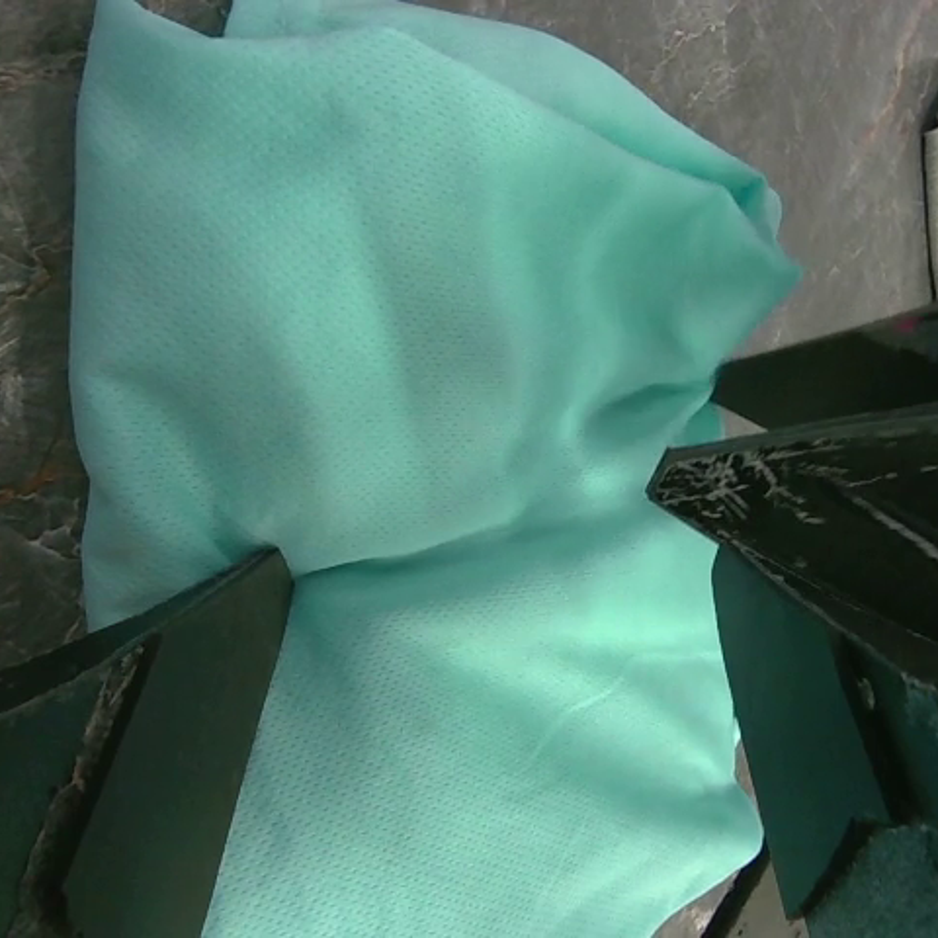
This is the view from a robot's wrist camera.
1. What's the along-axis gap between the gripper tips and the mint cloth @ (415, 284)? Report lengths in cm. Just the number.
2.8
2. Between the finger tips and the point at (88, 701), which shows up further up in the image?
the finger tips
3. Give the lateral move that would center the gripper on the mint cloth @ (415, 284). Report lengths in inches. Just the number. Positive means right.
-0.5
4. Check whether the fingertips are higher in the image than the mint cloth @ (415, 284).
no
